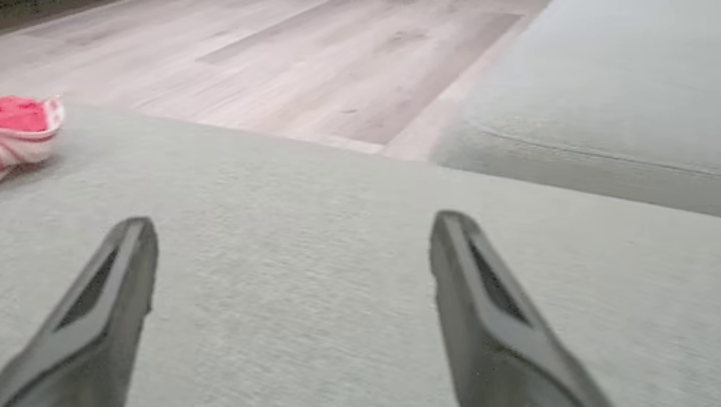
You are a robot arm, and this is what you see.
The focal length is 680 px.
camera range to pixel (80, 197) (centimeters) = 38.8
farther item, pixel (356, 48) vs pixel (26, 402) = pixel (356, 48)
pixel (80, 197) to pixel (26, 402) dist (centimeters) = 34.5
range to pixel (595, 220) (centimeters) = 39.0
sensor-to-pixel (153, 73) distance (centimeters) = 176.5
estimated 3D distance, pixel (595, 220) to pixel (118, 253) (centimeters) = 33.7
